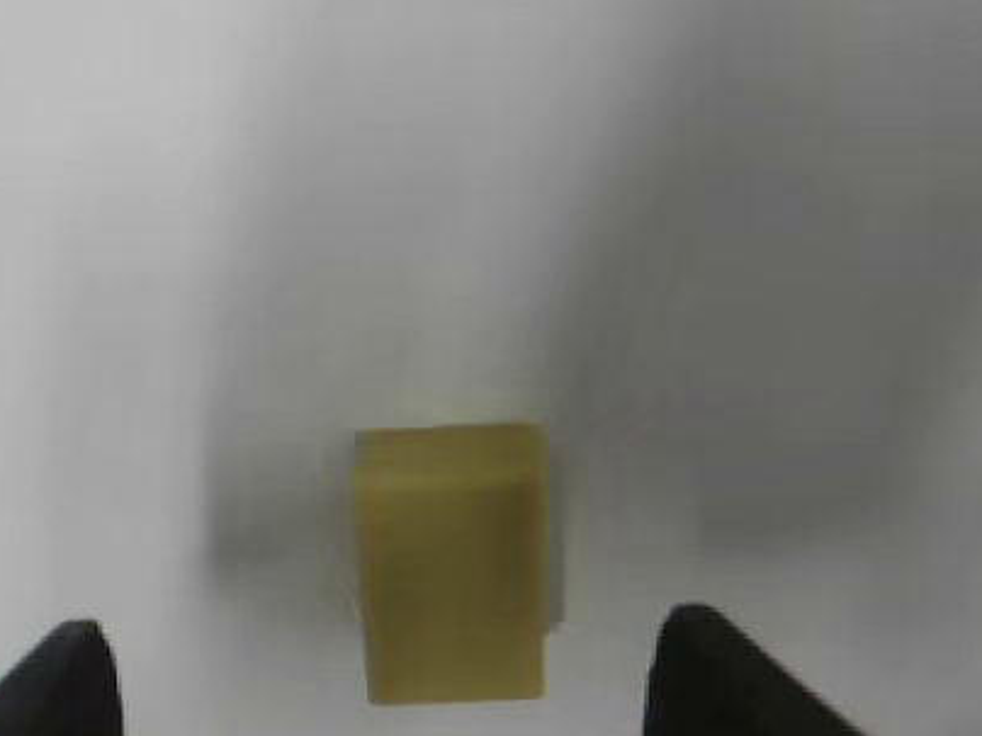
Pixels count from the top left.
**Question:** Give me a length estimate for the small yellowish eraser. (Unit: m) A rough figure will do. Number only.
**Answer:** 0.03

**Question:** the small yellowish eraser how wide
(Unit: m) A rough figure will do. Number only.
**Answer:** 0.02

